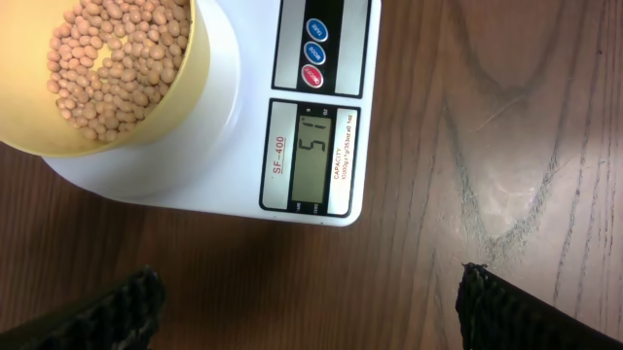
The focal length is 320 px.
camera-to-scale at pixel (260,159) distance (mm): 194
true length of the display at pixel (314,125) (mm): 52
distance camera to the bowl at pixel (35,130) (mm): 161
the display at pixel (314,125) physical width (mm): 19
